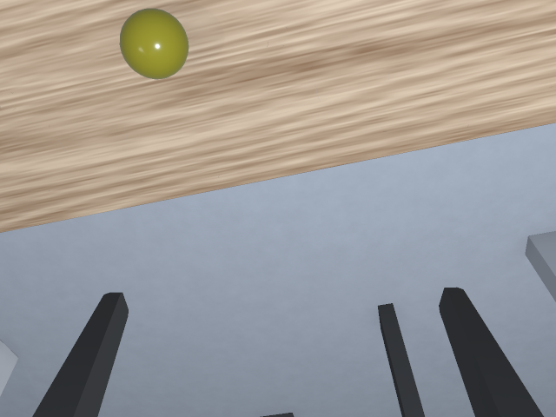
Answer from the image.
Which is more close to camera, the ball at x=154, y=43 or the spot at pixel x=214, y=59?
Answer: That's the ball at x=154, y=43.
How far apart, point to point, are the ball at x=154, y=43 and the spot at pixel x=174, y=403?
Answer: The distance is about 2.00 m.
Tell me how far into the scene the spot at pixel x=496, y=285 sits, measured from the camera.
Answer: Approximately 1.60 m.
